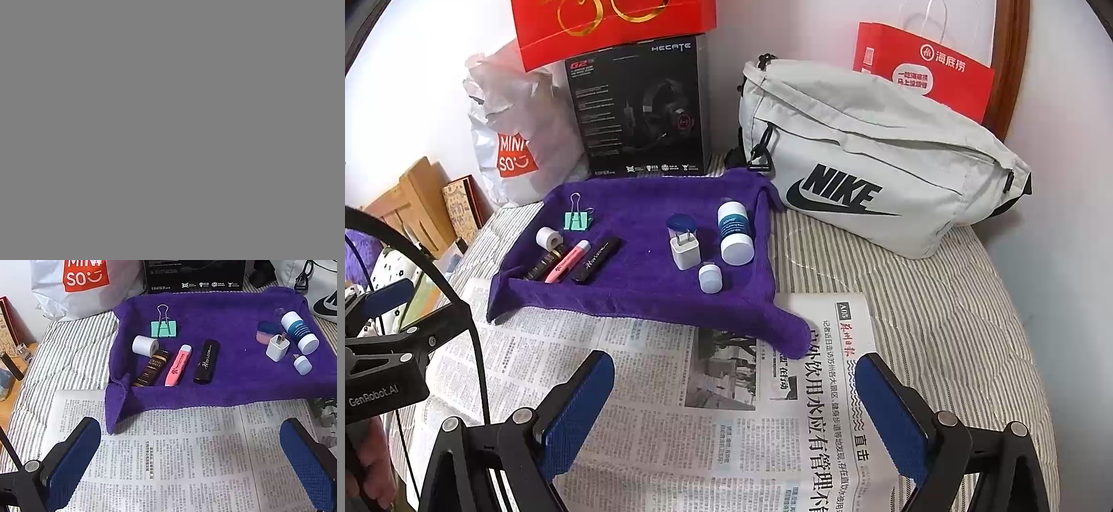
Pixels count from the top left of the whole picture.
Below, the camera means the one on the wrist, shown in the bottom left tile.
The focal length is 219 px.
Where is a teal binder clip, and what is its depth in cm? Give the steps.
Pixel: (163, 326)
Opposite edges: (151, 321), (176, 321)
Span in pixels = 176 − 151 = 25 px
Physical span ≈ 4.1 cm
Distance = focal length × physical span / span in pixels = 219 × 4.1 / 25 = 35.9 cm
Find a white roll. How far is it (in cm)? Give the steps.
Pixel: (145, 345)
Opposite edges: (132, 342), (157, 349)
Span in pixels = √((157 − 132)² + (349 − 342)²) = 26 px
Physical span ≈ 3.9 cm
Distance = focal length × physical span / span in pixels = 219 × 3.9 / 26 = 32.9 cm
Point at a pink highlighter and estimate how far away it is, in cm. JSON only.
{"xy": [179, 365], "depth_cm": 30.7}
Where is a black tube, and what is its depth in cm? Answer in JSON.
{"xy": [206, 361], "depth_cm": 31.0}
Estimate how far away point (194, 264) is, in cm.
41.4
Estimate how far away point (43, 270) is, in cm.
31.9
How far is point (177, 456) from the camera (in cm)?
23.6
